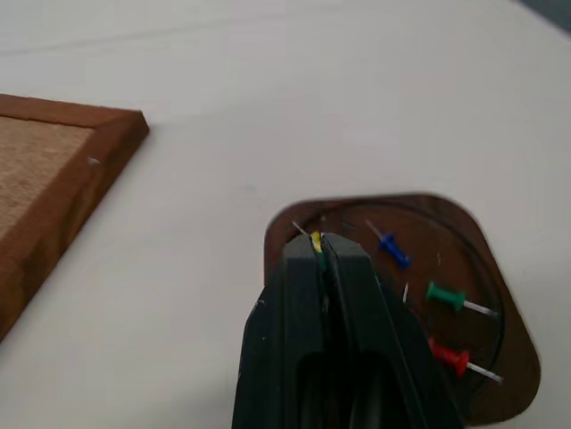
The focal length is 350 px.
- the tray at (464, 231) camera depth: 6.4 in
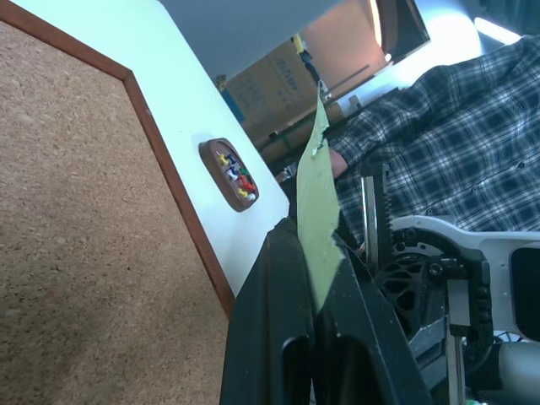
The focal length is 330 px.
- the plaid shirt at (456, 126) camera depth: 28.8 in
